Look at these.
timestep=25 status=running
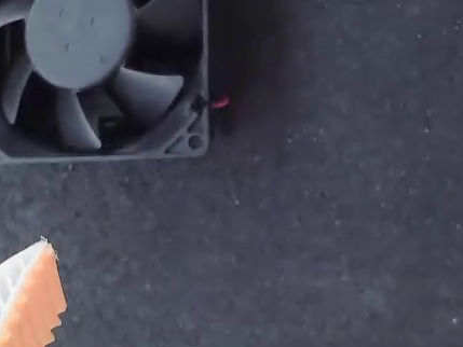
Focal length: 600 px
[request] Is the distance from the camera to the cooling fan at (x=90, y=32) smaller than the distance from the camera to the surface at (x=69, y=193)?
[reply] yep
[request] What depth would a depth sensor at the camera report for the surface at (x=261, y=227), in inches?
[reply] I'd estimate 9.1 in.
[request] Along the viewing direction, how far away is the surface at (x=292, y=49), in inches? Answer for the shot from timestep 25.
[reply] The surface at (x=292, y=49) sits about 8.6 in away.
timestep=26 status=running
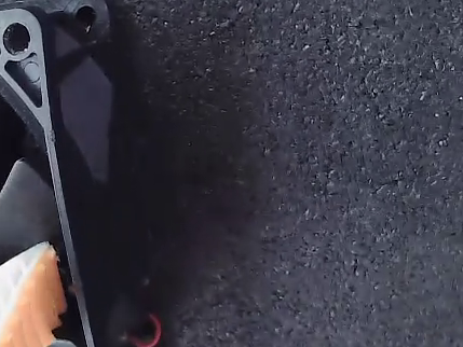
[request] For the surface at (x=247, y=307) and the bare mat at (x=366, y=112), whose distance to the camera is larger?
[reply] The surface at (x=247, y=307) is further away.
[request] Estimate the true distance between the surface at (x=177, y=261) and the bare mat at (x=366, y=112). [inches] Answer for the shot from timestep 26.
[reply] Estimated: 2.0 in.
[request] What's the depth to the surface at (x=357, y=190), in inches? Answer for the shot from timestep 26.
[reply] Approximately 4.5 in.
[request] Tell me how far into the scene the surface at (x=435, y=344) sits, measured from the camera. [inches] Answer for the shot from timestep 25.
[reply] Approximately 9.1 in.
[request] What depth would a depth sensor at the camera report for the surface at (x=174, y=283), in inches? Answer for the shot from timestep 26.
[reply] Somewhere near 5.1 in.
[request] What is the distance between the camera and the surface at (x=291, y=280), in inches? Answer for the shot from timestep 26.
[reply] Somewhere near 4.9 in.
